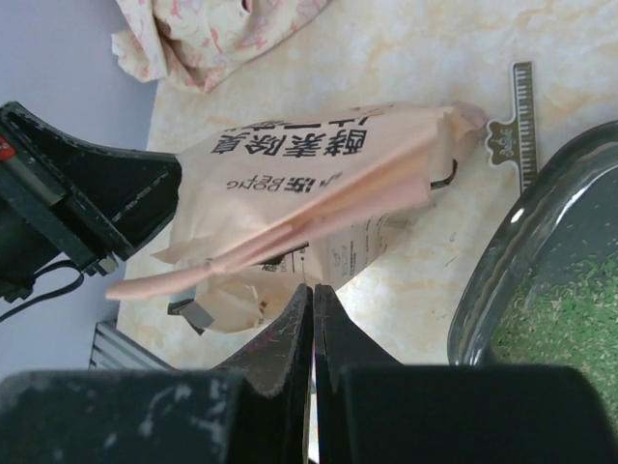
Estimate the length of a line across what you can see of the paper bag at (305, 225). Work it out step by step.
Actual size ~ 11.8 cm
Opposite edges: (258, 123), (333, 285)
Apparent size = sqrt((333 - 258)**2 + (285 - 123)**2) = 179 px
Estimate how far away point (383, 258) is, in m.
0.46
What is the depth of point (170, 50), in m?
0.56
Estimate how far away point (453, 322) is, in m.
0.36
